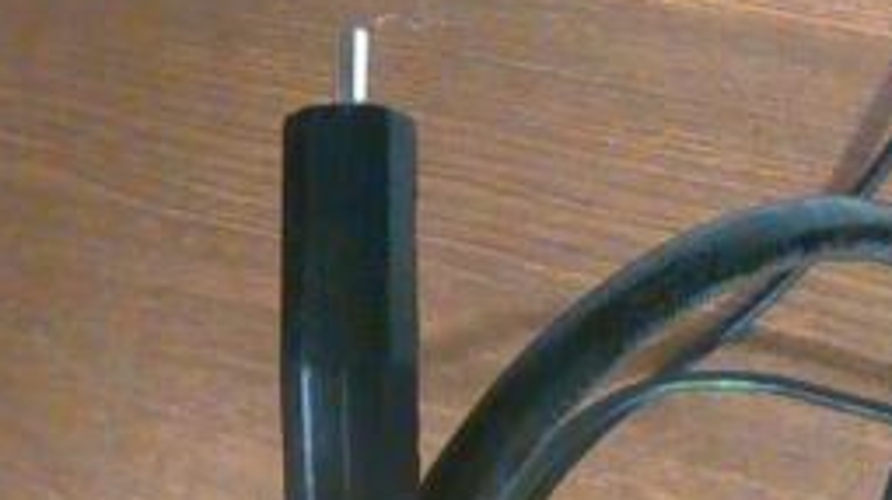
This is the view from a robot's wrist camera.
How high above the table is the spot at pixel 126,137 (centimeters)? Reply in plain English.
Its height is 0.0cm.

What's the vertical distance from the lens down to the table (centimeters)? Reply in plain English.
The camera is at 37.1cm.

